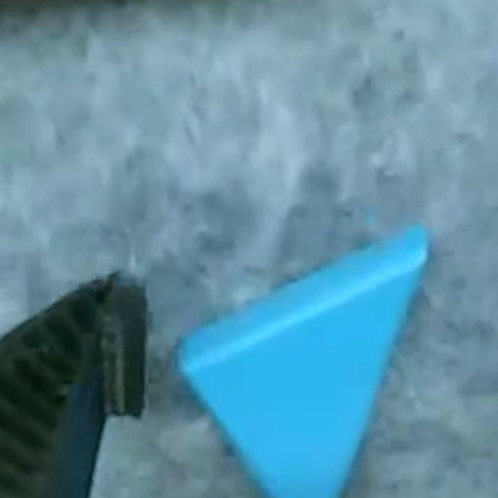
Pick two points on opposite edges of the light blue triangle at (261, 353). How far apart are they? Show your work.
True span ≈ 2.3 cm
Edge pixels: (196, 330), (374, 393)
Apparent span = √((374 − 196)² + (393 − 330)²) = 189 px
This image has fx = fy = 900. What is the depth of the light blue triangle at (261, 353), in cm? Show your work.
Depth = focal length × true span ÷ apparent span = 900 × 2.3 ÷ 189 = 11.0 cm
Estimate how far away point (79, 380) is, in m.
0.100
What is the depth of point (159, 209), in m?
0.113
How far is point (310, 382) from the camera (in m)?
0.110
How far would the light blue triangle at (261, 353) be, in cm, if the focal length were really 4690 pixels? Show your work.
Depth = focal length × true span ÷ apparent span = 4690 × 2.3 ÷ 189 = 57.1 cm
